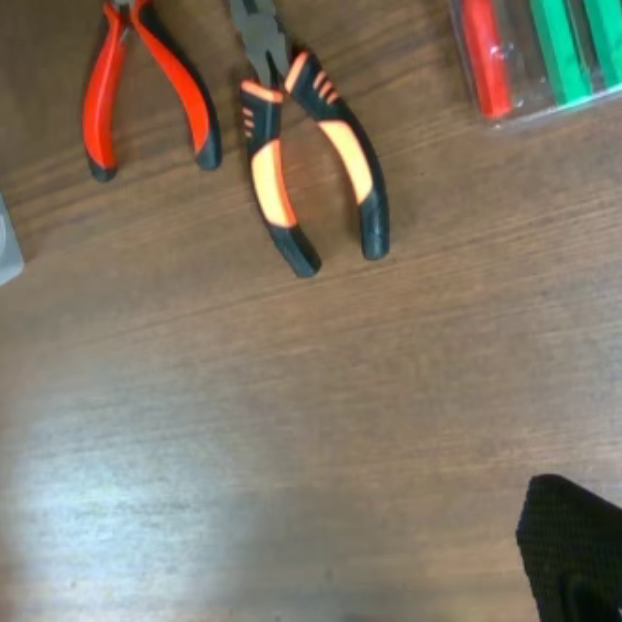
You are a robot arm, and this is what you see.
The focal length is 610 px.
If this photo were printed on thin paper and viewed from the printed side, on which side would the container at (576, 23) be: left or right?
right
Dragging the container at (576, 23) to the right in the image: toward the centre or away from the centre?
away from the centre
